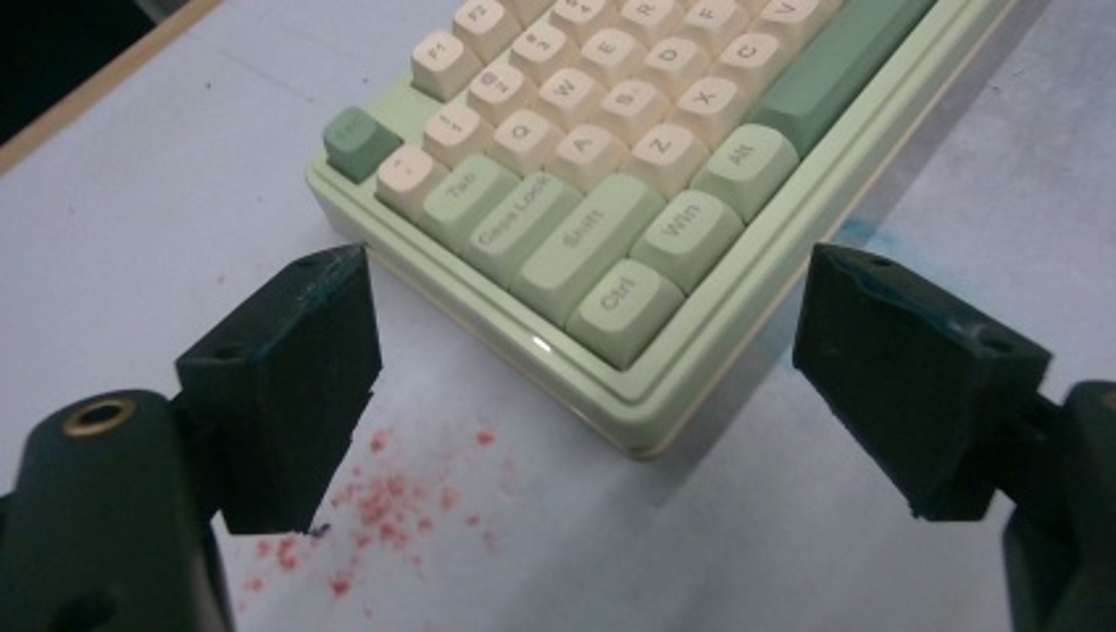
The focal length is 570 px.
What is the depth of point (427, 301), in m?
0.18
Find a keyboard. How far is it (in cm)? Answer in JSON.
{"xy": [609, 156], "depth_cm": 14.9}
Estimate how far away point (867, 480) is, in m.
0.12
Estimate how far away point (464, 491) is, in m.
0.14
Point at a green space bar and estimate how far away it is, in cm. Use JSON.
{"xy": [862, 35], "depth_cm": 14.6}
